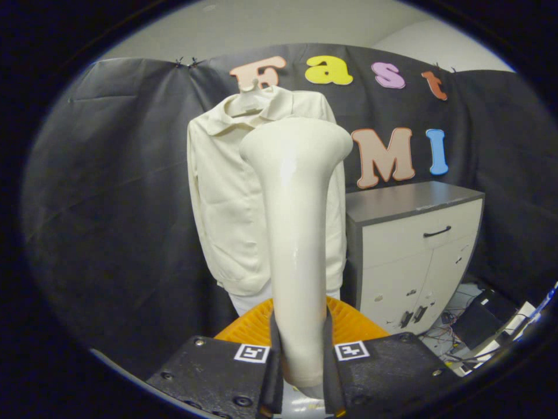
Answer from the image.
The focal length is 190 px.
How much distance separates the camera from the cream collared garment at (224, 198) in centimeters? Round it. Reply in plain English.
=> The range from the camera to the cream collared garment at (224, 198) is 47 centimetres.
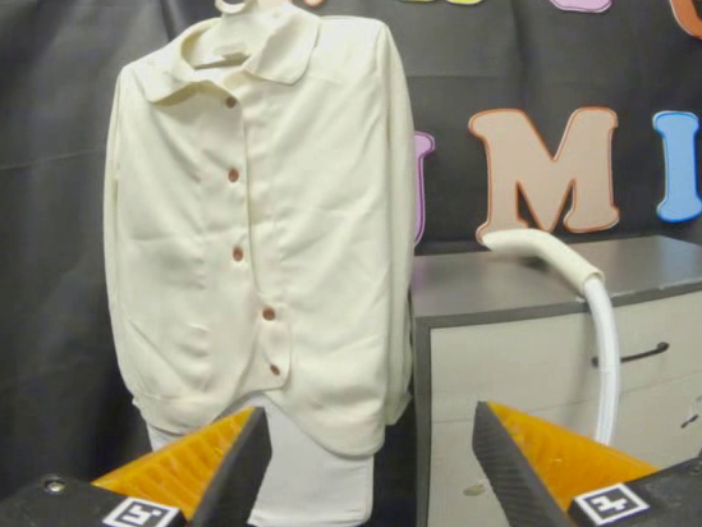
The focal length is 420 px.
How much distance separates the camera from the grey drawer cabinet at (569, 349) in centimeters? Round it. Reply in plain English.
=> The range from the camera to the grey drawer cabinet at (569, 349) is 43 centimetres.
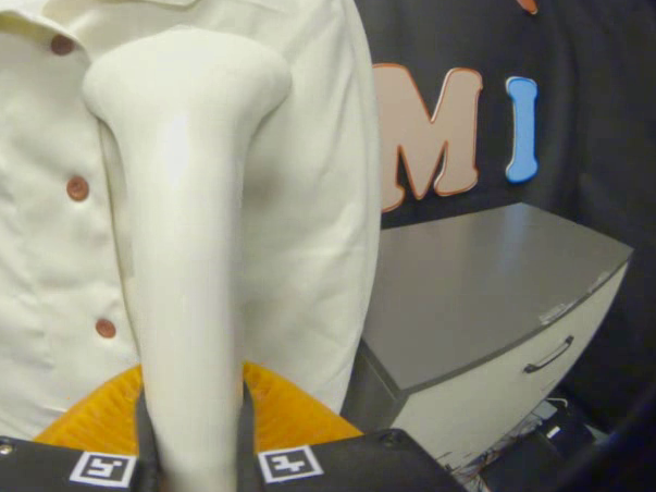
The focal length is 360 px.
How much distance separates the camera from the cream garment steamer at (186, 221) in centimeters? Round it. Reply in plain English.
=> The range from the camera to the cream garment steamer at (186, 221) is 10 centimetres.
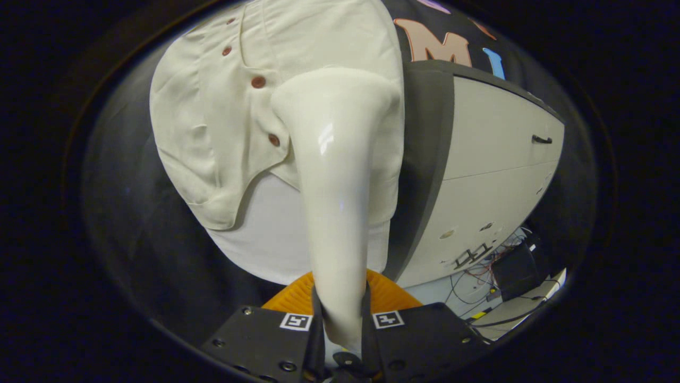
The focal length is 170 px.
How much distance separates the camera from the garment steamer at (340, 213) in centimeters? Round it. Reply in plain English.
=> The range from the camera to the garment steamer at (340, 213) is 10 centimetres.
